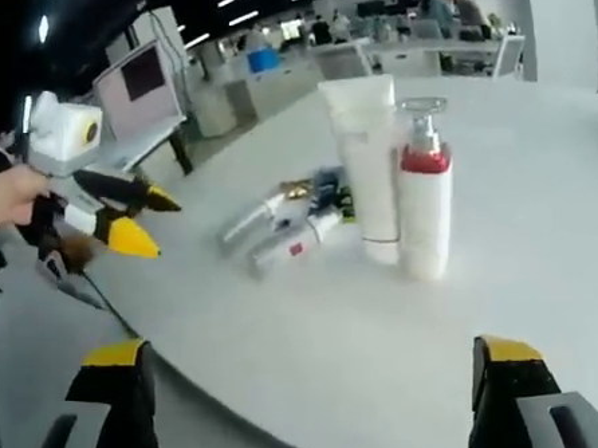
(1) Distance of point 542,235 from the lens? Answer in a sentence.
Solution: The estimated depth of point 542,235 from the camera is 239 millimetres.
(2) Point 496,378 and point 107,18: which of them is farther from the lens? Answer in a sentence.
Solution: Comparing how far point 496,378 and point 107,18 are from the camera, the farther is point 107,18.
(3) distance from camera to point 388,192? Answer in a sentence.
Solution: The distance from the camera to point 388,192 is 237 millimetres.
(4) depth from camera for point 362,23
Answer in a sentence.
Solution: Point 362,23 sits 4149 millimetres from the camera.
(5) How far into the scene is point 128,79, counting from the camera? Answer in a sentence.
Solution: The camera sees point 128,79 at a depth of 637 millimetres.
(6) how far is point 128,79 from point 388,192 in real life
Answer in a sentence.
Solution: Point 128,79 lies at a distance from point 388,192 of about 802 millimetres.
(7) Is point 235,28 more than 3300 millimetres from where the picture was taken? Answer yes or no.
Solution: yes
